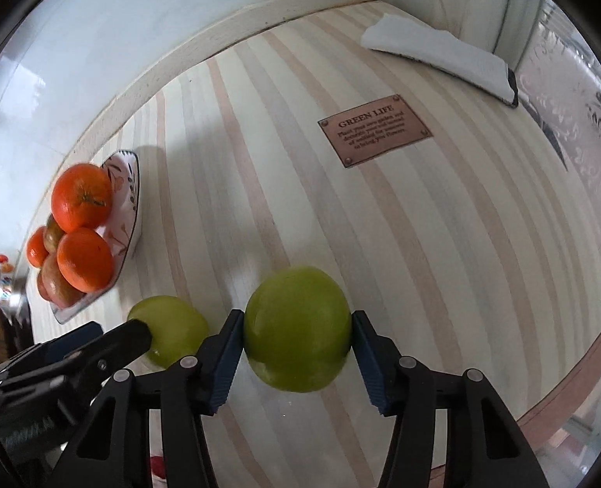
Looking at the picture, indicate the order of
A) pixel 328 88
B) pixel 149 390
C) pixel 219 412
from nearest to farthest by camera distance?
1. pixel 149 390
2. pixel 219 412
3. pixel 328 88

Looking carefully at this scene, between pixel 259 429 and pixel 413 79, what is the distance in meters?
0.309

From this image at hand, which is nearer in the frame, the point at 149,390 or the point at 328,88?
the point at 149,390

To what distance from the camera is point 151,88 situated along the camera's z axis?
23.4 cm

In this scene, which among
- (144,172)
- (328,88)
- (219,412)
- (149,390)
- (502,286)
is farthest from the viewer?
(144,172)

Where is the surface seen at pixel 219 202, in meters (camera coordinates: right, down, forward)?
(-0.062, -0.032, 0.176)

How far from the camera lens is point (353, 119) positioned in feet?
0.535

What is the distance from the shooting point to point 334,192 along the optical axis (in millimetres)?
155

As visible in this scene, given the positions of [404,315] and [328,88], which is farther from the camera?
[328,88]

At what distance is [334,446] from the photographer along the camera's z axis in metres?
0.120

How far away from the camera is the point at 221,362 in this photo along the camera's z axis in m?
0.077

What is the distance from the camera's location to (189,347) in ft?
0.415

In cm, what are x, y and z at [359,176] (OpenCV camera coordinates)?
(3.9, -4.5, 15.3)

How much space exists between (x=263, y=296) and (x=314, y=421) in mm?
100

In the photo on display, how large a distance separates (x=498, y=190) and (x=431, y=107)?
0.271 ft

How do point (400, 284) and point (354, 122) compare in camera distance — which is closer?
point (400, 284)

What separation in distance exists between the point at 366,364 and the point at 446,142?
0.521 ft

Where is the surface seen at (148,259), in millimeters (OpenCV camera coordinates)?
(-136, 12, 185)

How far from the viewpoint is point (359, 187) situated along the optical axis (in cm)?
15.2

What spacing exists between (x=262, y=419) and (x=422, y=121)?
0.249 m

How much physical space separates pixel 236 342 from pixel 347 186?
0.115 m

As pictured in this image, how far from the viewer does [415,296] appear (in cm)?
13.1

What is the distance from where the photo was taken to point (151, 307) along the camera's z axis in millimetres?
129
